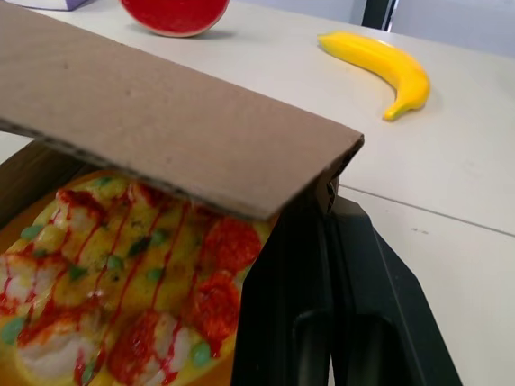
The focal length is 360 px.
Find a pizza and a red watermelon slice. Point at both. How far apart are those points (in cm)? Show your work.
Pizza: at (122, 278), depth ≈ 18.2 cm
Red watermelon slice: at (173, 8), depth ≈ 44.6 cm
Gap in the image plane ≈ 26.8 cm
Depth gap = 44.6 − 18.2 = 26.4 cm
Straight-line distance = √(gap in the image plane² + depth gap²) = √(26.8² + 26.4²) = 37.6 cm
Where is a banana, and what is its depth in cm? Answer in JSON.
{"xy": [383, 59], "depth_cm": 41.9}
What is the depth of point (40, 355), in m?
0.154
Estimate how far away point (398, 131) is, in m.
0.343
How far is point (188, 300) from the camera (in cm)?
17.8
